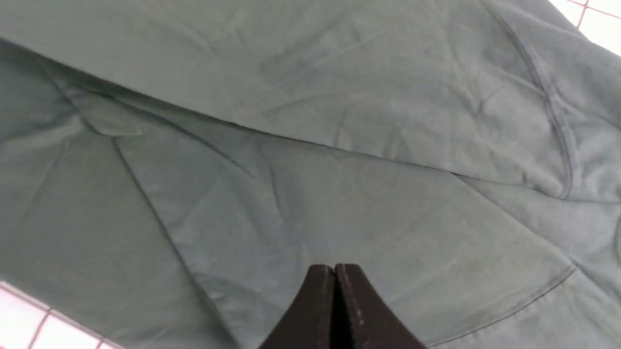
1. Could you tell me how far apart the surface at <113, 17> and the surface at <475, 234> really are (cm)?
~34.7 centimetres
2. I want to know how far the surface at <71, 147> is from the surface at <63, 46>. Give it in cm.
I'd say 8.9 centimetres.
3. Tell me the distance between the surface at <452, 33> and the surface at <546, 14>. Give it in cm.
approx 7.9 centimetres
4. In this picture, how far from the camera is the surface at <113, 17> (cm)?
It's 37.8 centimetres away.
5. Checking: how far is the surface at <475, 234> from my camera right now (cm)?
I'd say 33.0 centimetres.
